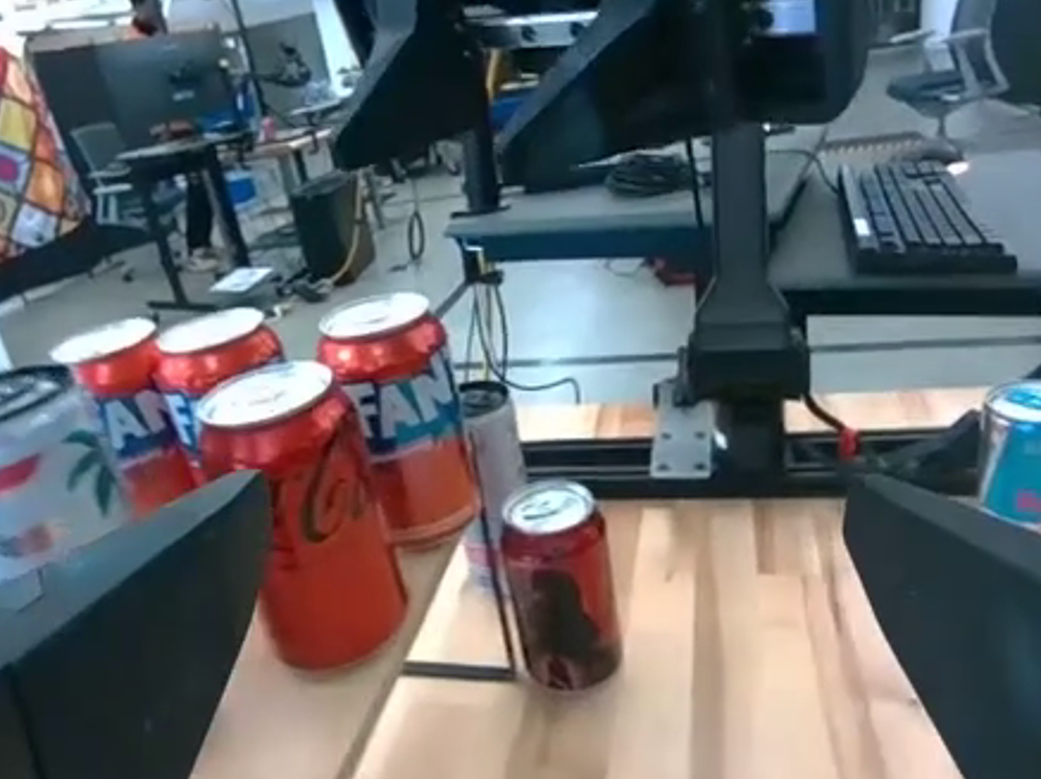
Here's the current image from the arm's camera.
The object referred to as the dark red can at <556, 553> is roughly 0.130 m long.
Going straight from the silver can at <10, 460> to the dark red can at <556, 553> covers 0.286 m.
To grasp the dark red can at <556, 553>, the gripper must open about 0.059 m.
